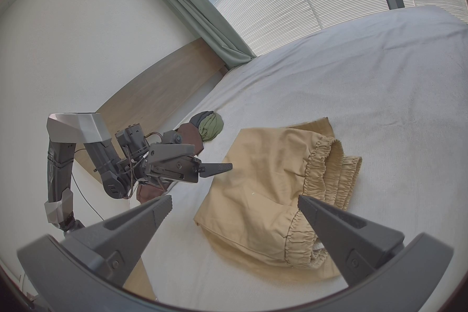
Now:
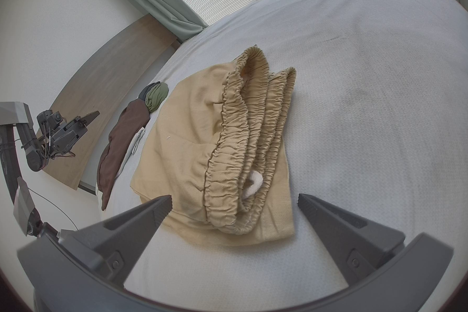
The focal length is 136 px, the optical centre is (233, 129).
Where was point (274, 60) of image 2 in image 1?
[340, 133]
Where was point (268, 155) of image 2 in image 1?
hidden
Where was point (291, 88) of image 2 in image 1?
[357, 173]
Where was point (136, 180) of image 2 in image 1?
[208, 220]
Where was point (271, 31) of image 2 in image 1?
[333, 93]
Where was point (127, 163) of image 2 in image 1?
[176, 186]
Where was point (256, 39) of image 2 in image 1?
[318, 98]
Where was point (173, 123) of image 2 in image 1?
[251, 179]
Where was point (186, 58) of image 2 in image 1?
[240, 92]
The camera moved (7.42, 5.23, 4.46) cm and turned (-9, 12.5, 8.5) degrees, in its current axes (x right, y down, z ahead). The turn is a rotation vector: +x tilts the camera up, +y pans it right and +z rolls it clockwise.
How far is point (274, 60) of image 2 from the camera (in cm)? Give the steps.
Match in image 1: (340, 133)
Lens distortion: too large to triangulate
Estimated depth ≈ 18.2 cm
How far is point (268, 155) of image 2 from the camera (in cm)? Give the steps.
Match in image 1: hidden, so can't triangulate
Estimated depth ≈ 10.8 cm
